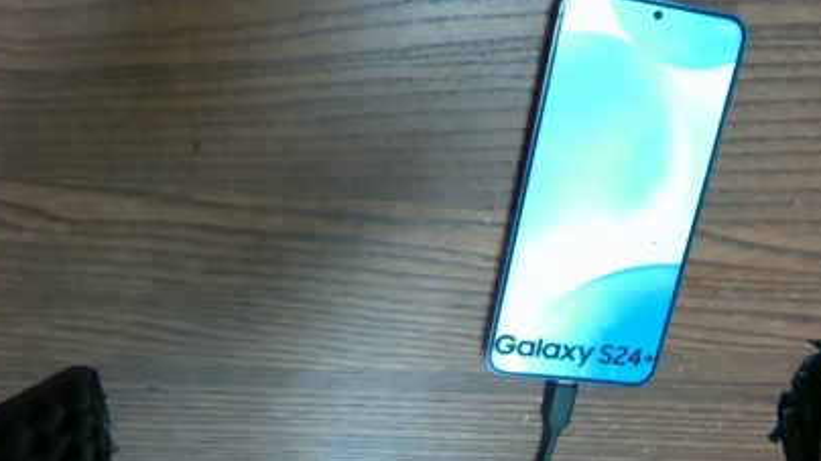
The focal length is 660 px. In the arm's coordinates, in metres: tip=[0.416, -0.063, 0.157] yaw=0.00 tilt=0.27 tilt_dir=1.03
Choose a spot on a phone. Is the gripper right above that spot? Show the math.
Phone: at (643, 53)
Spot straight below the gripper: (367, 165)
Gap right in the image ≈ 0.103 m
Gap up in the image ≈ 0.043 m
Image right, in the arm's axes = (cos(yaw), sin(yaw)) = (cos(0.00), sin(0.00)) = (1.000, 0.000)
Image up, in the arm's axes = (-sin(yaw), cos(yaw)) = (0.000, 1.000)
Move = gap right * image right + gap up * image up = 0.103 * (1.000, 0.000) + 0.043 * (0.000, 1.000) = (0.103, 0.043) m
Target = tip + move = (0.416, -0.063) + (0.103, 0.043) = (0.519, -0.020) m
Distance to move = sqrt(0.103^2 + 0.043^2) = 0.112 m
Lined up (within 0.02 m)? 0.112 >= 0.02, so no
